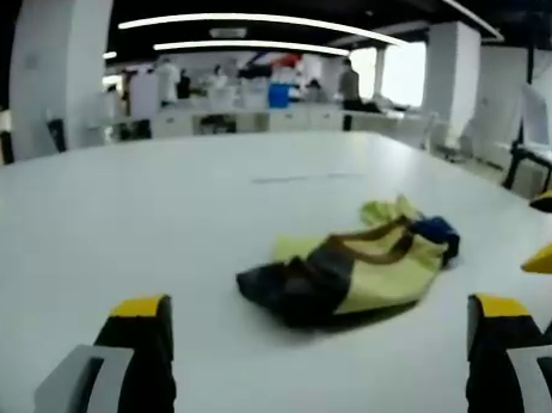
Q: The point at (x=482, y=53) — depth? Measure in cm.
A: 294.9 centimetres
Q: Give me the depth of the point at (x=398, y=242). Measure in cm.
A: 31.5 centimetres
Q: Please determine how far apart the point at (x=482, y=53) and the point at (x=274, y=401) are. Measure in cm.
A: 565.5 centimetres
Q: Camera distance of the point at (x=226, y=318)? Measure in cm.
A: 24.6 centimetres
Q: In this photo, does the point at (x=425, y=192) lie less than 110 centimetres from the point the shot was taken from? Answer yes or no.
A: Yes
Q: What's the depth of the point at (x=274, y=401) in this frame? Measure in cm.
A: 16.2 centimetres
